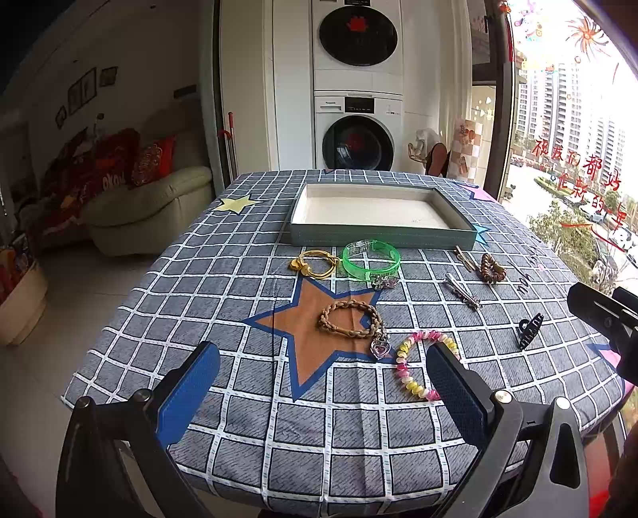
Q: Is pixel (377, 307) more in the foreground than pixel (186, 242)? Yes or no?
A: yes
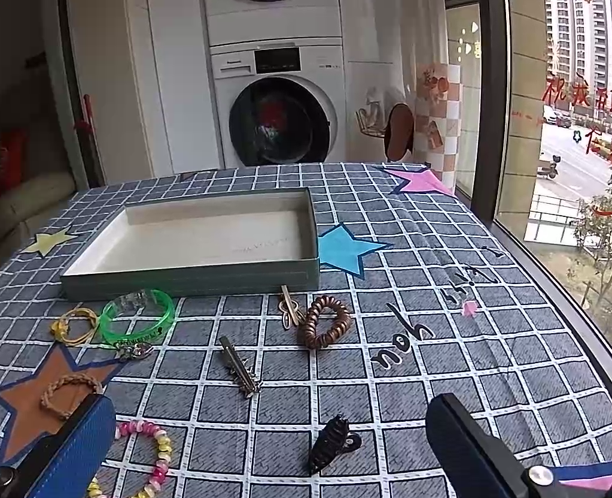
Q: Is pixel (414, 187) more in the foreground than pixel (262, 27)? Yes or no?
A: yes
